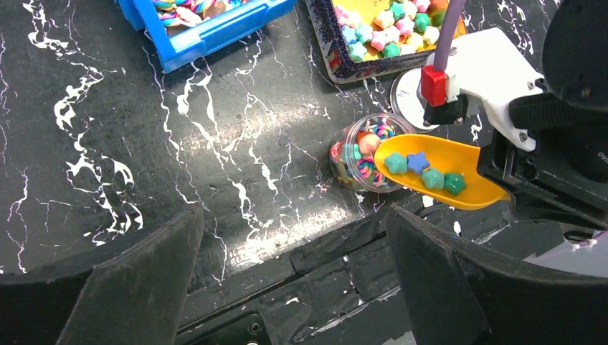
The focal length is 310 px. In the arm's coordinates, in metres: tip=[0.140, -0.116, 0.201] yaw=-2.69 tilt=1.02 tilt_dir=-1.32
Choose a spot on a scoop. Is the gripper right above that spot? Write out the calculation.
Scoop: pixel (440, 181)
Where the gripper would land: (241, 210)
Gap right in the picture: about 0.176 m
Gap up in the picture: about 0.028 m
Picture right, in the arm's axes = (cos(yaw), sin(yaw)) = (cos(-2.69), sin(-2.69)) = (-0.900, -0.436)
Picture up, in the arm's axes = (-sin(yaw), cos(yaw)) = (0.436, -0.900)
Move = gap right * picture right + gap up * picture up = 0.176 * (-0.900, -0.436) + 0.028 * (0.436, -0.900) = (-0.146, -0.102) m
Target = tip + move = (0.140, -0.116) + (-0.146, -0.102) = (-0.006, -0.218) m
Length of the move = sqrt((-0.146)^2 + (-0.102)^2) = 0.178 m
Lined up (within 0.02 m)? 0.178 >= 0.02, so no
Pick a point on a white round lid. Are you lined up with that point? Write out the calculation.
White round lid: pixel (404, 94)
Where the gripper would land: (241, 210)
Gap right in the picture: about 0.199 m
Gap up in the picture: about 0.145 m
Picture right, in the arm's axes = (cos(yaw), sin(yaw)) = (cos(-2.69), sin(-2.69)) = (-0.900, -0.436)
Picture up, in the arm's axes = (-sin(yaw), cos(yaw)) = (0.436, -0.900)
Move = gap right * picture right + gap up * picture up = 0.199 * (-0.900, -0.436) + 0.145 * (0.436, -0.900) = (-0.116, -0.217) m
Target = tip + move = (0.140, -0.116) + (-0.116, -0.217) = (0.024, -0.333) m
Length of the move = sqrt((-0.116)^2 + (-0.217)^2) = 0.246 m
Lined up (within 0.02 m)? 0.246 >= 0.02, so no
